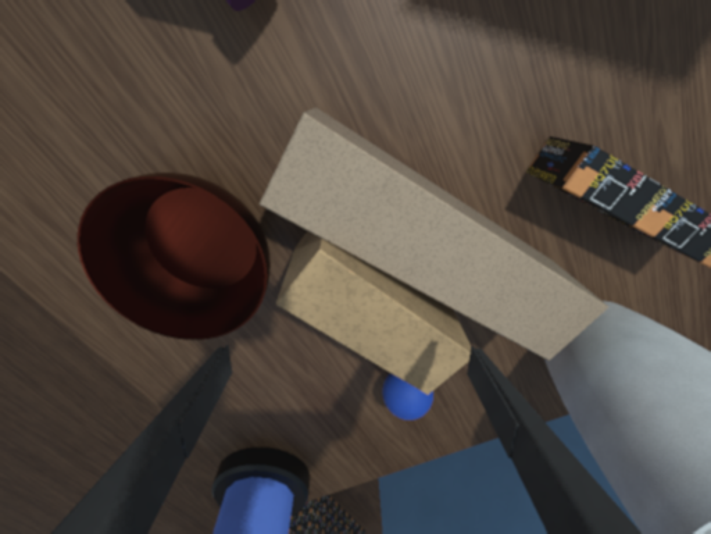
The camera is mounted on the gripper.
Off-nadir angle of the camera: 27 degrees
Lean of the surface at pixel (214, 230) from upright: 90 degrees
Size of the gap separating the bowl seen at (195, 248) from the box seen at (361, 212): 1.8cm
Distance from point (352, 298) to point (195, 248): 11.6cm
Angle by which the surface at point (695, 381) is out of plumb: 3 degrees
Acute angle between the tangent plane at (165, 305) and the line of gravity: 21 degrees
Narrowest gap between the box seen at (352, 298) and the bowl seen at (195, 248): 0.9cm
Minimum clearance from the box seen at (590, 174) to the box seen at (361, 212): 3.4cm
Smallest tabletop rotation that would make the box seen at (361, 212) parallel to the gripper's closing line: 30 degrees
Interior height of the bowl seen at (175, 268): 3.6cm
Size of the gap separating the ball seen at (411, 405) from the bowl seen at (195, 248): 11.5cm
